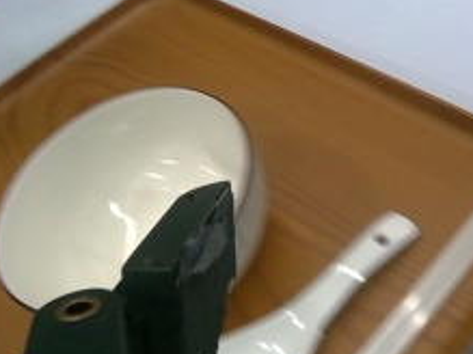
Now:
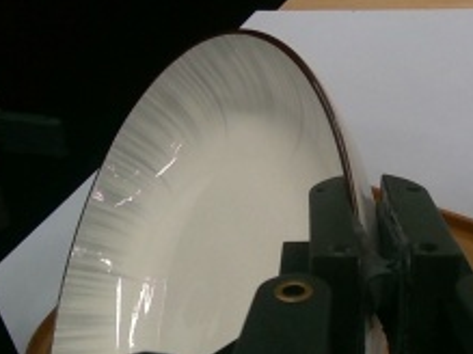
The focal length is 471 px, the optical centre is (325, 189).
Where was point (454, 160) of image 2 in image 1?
[437, 47]
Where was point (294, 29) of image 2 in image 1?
out of view
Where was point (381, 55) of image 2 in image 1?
out of view
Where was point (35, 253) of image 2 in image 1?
out of view
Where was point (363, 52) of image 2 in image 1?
out of view
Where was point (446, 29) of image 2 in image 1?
out of view
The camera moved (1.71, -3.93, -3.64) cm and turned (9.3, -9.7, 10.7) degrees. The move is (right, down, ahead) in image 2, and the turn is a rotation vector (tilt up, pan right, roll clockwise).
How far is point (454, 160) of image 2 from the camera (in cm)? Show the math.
Match in image 1: (437, 47)
Lens distortion: small
Without the rotation = (437, 47) rotated by (-9.3, 9.7, -10.7) degrees = (497, 96)
Parallax in y = 96 - 160 = -64 px
Pixels from centre = 96 - 189 = -93 px
Depth = (focal length * move down - pixels from centre * move ahead) / parallax = (471 * (-3.93) - (-93) * (-3.64)) / (-64) = (-1851.03 - 338.52) / (-64) = -2189.55 / (-64) = 34.2 cm
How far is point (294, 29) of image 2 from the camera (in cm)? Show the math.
Match in image 1: out of view, so can't triangulate
Depth ≈ 59.3 cm
